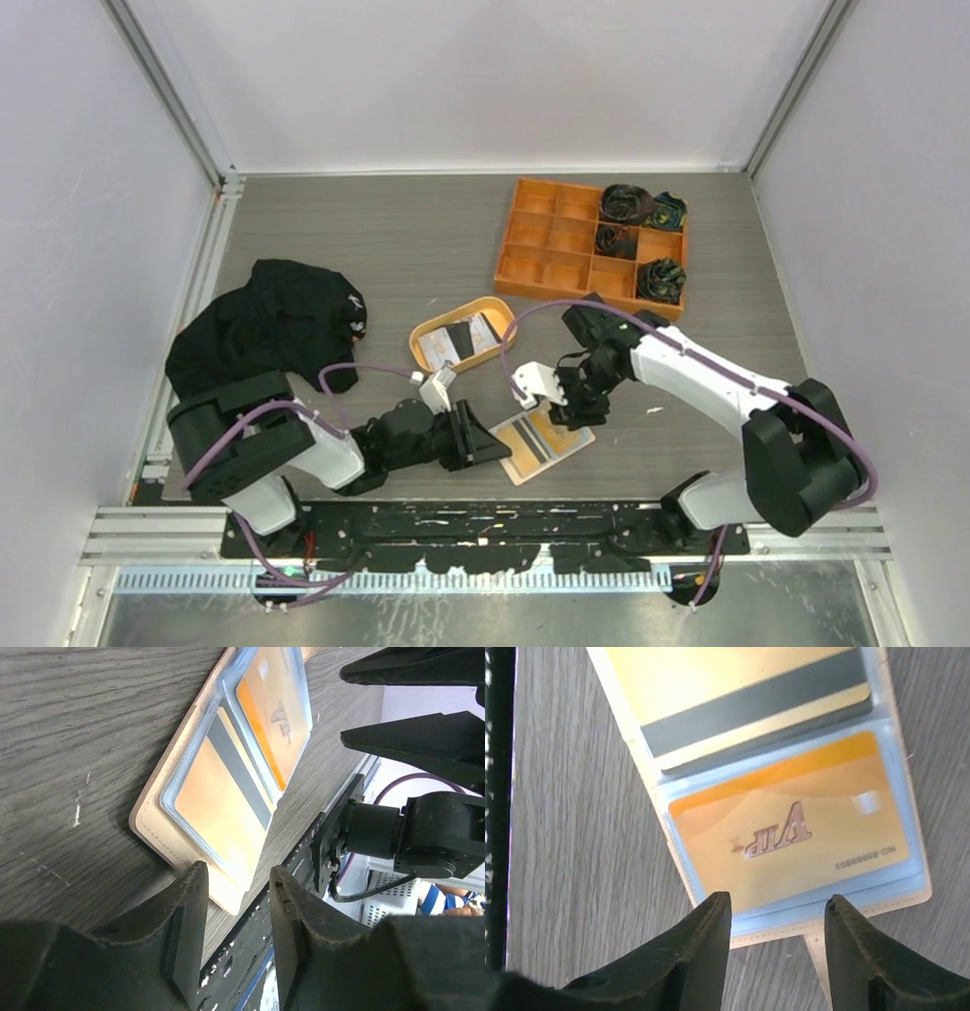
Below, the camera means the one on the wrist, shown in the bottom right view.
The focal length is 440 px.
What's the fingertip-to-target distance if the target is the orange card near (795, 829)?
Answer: 0.036 metres
